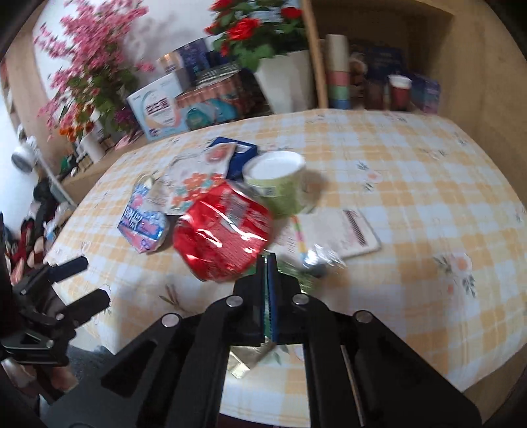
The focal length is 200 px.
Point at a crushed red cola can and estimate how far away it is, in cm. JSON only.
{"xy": [220, 236], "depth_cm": 20.2}
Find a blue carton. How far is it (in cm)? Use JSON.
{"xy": [246, 150], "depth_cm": 30.2}
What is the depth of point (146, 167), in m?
0.477
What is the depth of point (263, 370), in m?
0.135
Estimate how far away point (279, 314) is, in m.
0.073
